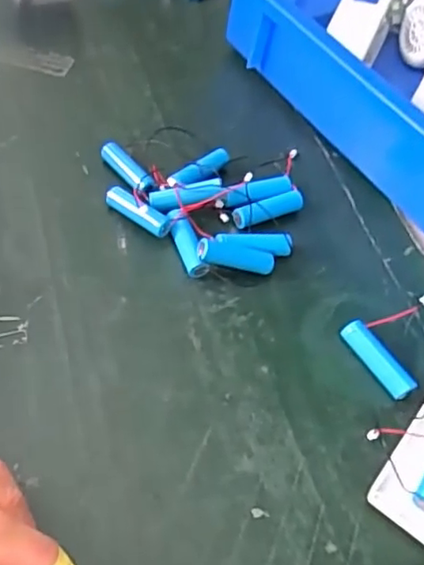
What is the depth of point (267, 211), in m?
0.400
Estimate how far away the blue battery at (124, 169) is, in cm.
42.0
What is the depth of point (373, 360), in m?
0.333
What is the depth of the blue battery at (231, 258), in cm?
37.1
